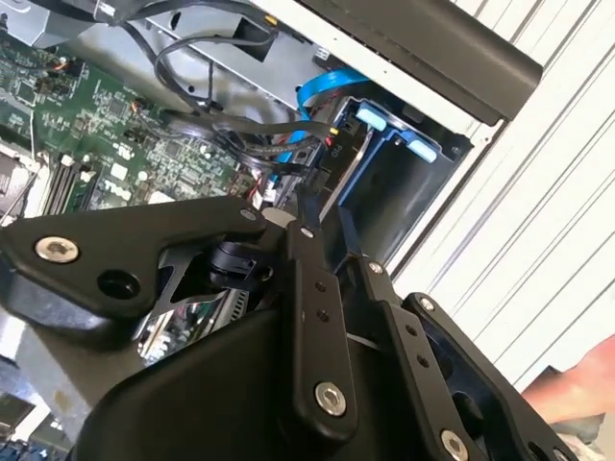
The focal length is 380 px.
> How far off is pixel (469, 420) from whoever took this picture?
Around 3.6 inches.
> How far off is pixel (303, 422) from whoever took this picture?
Around 2.3 inches.
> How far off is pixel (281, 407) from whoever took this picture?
Around 2.6 inches.
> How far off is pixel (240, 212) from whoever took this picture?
Around 4.5 inches.
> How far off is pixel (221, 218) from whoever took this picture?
Around 4.2 inches.
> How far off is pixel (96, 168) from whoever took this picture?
Around 14.0 inches.
